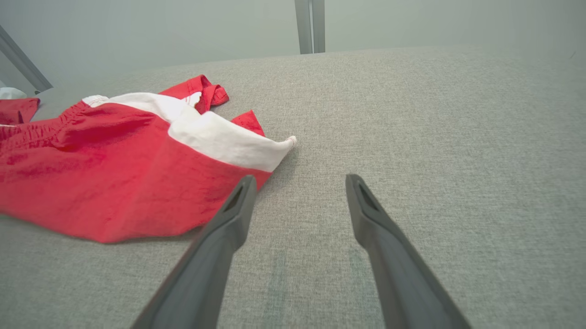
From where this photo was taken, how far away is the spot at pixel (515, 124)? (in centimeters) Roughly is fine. The camera is 20 centimeters from the spot at pixel (515, 124).
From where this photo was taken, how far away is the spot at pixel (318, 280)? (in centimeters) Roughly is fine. The camera is 14 centimeters from the spot at pixel (318, 280).
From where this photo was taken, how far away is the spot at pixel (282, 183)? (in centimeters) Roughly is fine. The camera is 18 centimeters from the spot at pixel (282, 183).
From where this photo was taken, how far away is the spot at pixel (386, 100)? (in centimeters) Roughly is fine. The camera is 24 centimeters from the spot at pixel (386, 100).
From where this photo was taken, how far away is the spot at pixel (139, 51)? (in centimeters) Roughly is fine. The camera is 71 centimeters from the spot at pixel (139, 51).
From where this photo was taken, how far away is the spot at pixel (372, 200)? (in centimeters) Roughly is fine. The camera is 9 centimeters from the spot at pixel (372, 200).
